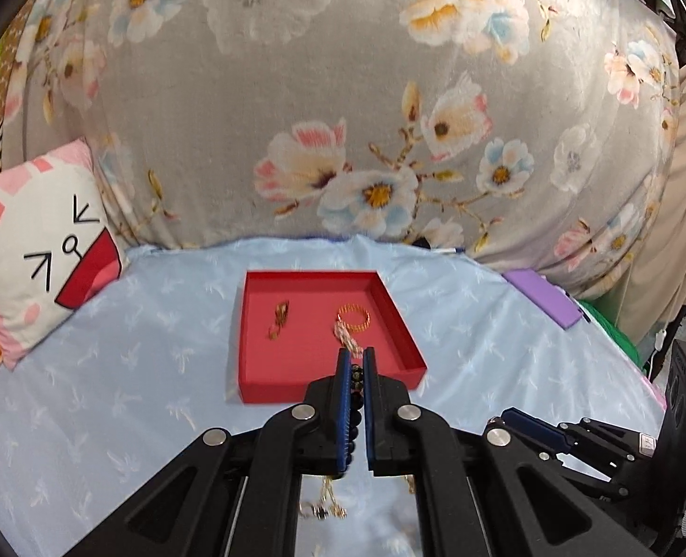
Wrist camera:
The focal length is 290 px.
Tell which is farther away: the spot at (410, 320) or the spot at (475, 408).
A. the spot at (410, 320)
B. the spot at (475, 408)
A
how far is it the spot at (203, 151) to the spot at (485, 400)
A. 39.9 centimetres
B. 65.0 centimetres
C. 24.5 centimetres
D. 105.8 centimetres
B
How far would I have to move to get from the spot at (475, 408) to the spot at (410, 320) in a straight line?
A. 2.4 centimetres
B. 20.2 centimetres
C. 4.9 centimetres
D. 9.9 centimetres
B
